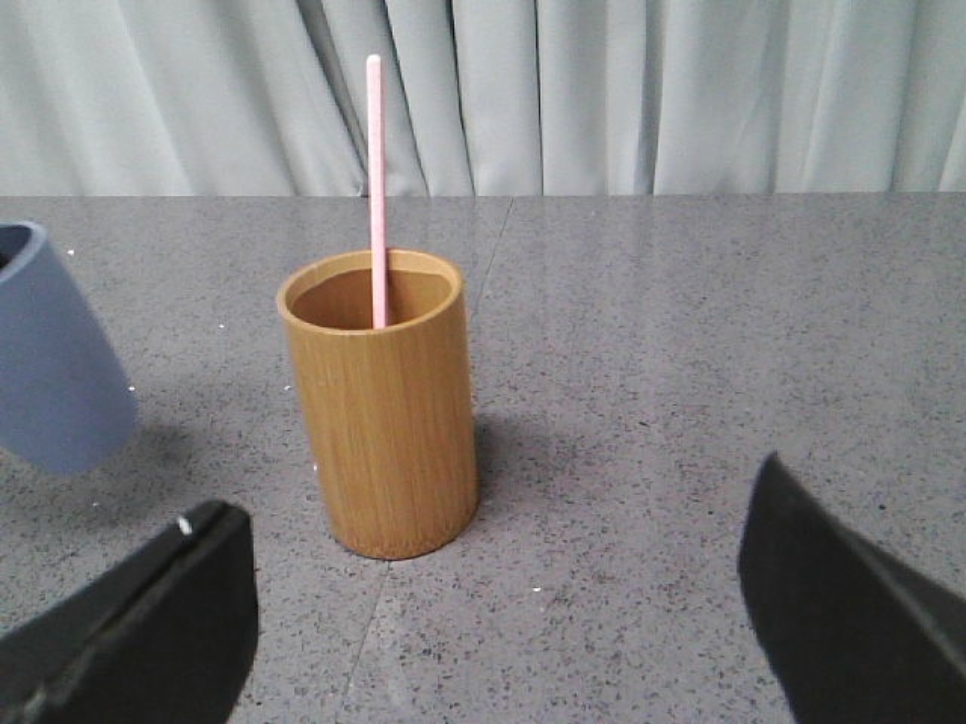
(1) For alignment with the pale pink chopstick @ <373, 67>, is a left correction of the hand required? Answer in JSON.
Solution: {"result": true}
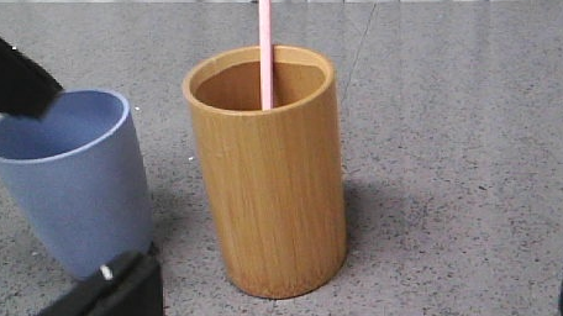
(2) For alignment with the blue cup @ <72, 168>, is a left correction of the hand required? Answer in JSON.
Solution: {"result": true}
